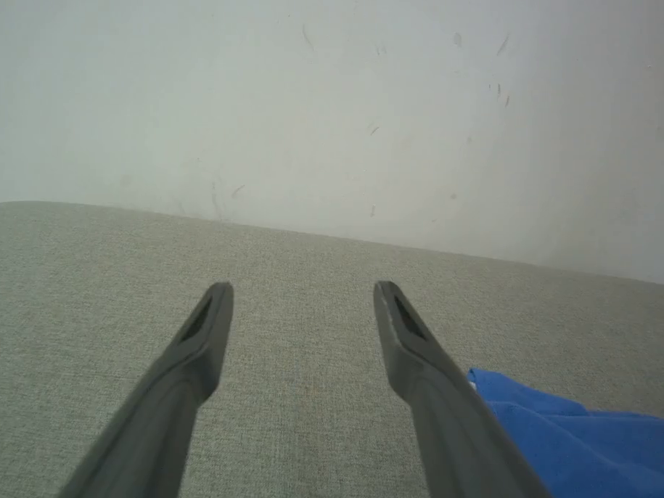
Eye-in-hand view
Of the spot at (659, 196) and the spot at (294, 51), the shallower in depth is the spot at (294, 51).
Of the spot at (319, 286) and the spot at (23, 182), the shallower in depth is the spot at (319, 286).
Of the spot at (583, 349) and the spot at (209, 88), the shallower in depth is the spot at (583, 349).
The spot at (242, 182) sits 585 mm from the camera.
distance from the spot at (583, 349) to the spot at (209, 88) is roughly 554 mm
